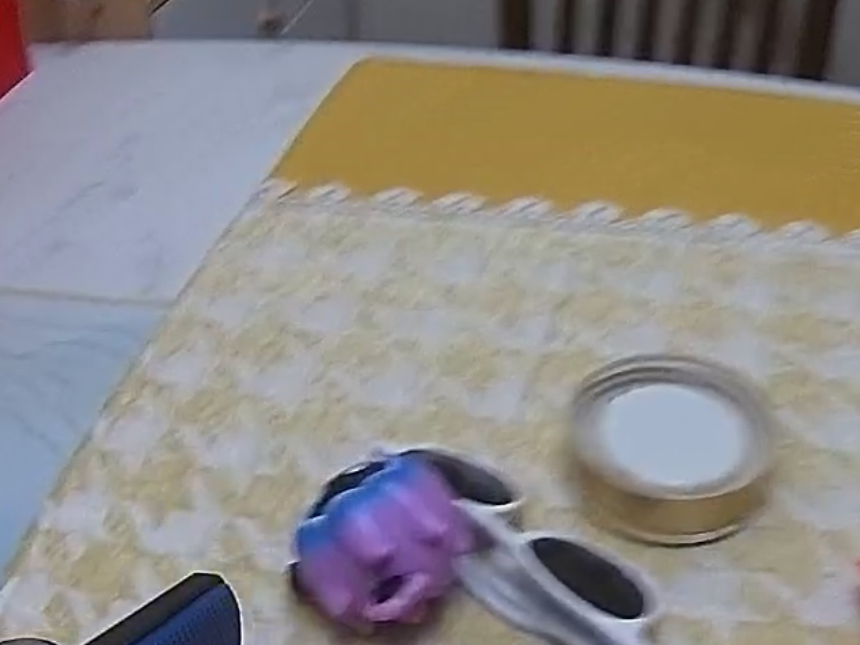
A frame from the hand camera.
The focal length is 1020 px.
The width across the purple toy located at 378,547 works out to 0.05 meters.
